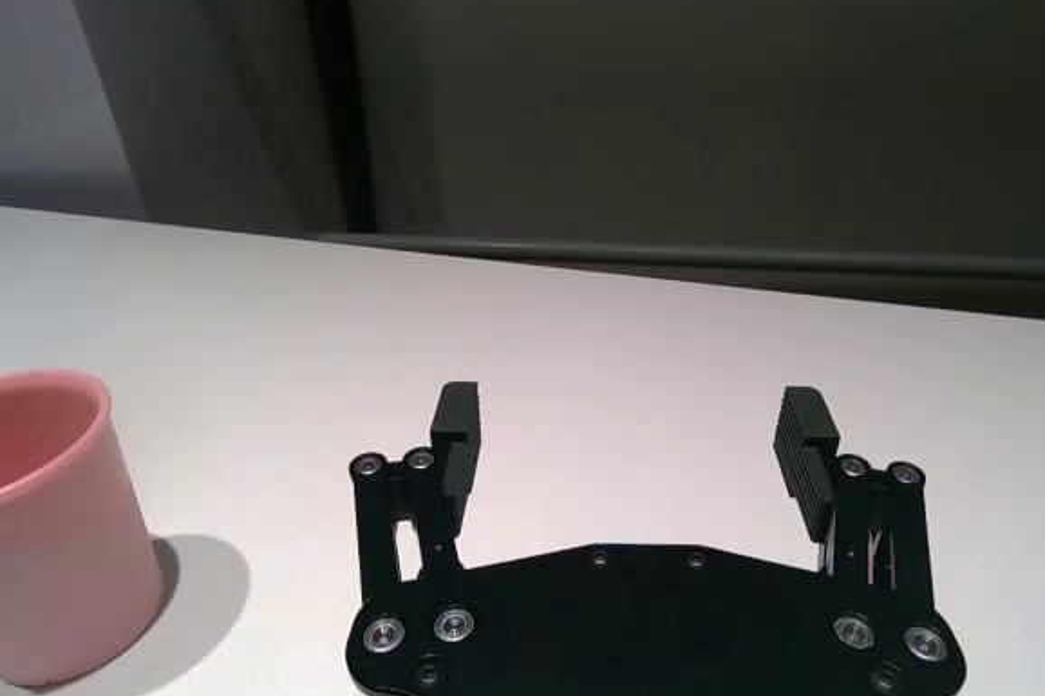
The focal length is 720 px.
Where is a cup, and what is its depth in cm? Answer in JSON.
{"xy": [58, 523], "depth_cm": 20.4}
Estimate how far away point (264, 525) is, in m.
0.289
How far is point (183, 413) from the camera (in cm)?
35.0
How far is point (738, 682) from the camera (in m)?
0.097
